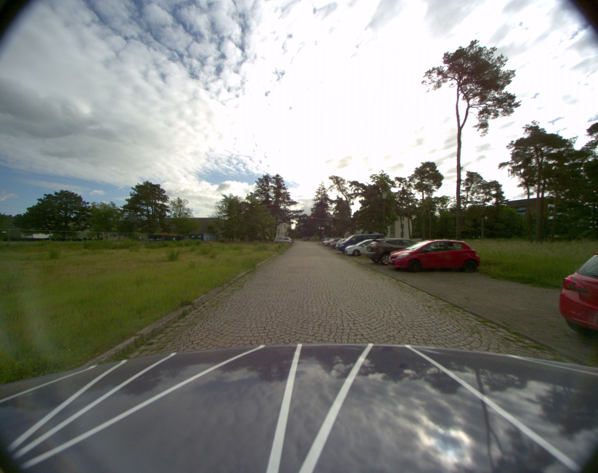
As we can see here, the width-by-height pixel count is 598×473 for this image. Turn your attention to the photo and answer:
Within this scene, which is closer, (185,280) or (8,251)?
(185,280)

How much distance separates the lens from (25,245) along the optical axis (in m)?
19.1

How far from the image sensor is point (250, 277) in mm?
9094

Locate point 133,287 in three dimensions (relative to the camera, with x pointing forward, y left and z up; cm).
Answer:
(625, 496, -144)

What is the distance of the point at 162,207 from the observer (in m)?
71.1

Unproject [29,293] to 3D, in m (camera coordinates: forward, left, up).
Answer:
(6.01, 7.75, -1.56)

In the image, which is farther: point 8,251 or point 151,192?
point 151,192

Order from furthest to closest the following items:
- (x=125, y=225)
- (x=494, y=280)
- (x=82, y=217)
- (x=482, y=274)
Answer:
(x=82, y=217)
(x=125, y=225)
(x=482, y=274)
(x=494, y=280)

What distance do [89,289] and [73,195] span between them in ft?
312

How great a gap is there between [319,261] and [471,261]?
7933mm

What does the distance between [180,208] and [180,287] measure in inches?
2850

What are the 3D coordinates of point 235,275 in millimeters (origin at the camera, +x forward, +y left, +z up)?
(8553, 2649, -1482)

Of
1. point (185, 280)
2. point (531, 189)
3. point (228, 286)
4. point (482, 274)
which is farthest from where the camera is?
point (531, 189)

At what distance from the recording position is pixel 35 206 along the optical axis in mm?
68159

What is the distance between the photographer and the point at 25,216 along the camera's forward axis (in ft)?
213

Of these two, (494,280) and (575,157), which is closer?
(494,280)

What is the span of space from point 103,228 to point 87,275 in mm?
77903

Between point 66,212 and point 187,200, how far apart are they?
123ft

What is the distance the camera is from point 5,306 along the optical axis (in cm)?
485

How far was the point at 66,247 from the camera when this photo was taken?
2043 cm

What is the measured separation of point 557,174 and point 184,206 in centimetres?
8643

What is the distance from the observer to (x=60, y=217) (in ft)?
215

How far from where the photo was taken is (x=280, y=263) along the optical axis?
13.5 m
